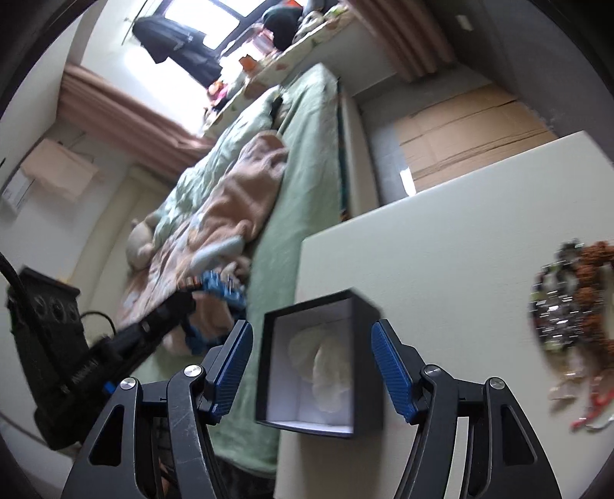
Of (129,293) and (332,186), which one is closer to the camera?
(332,186)

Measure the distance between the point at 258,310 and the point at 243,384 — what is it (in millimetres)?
116

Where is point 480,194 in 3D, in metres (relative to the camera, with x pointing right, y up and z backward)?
(0.173, 0.071, -0.188)

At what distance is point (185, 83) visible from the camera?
1.647m

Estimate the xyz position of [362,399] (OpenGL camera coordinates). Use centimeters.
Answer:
(3.6, -9.5, -14.3)

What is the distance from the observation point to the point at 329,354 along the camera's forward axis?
23.1 centimetres

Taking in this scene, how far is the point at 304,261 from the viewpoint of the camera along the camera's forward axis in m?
0.328

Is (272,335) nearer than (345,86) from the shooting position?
Yes

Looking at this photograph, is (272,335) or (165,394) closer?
(165,394)

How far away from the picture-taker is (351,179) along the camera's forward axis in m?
0.643

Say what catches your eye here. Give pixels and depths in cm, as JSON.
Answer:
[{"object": "open black box", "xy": [321, 365], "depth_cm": 23.1}]

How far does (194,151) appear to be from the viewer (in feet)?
5.481

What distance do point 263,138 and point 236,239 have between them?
35.5cm

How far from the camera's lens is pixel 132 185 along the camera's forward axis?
1.863 meters

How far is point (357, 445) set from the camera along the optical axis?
0.539 ft

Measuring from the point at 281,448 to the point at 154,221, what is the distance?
1561mm

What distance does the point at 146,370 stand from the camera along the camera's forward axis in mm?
690

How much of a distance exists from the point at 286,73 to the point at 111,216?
2001 millimetres
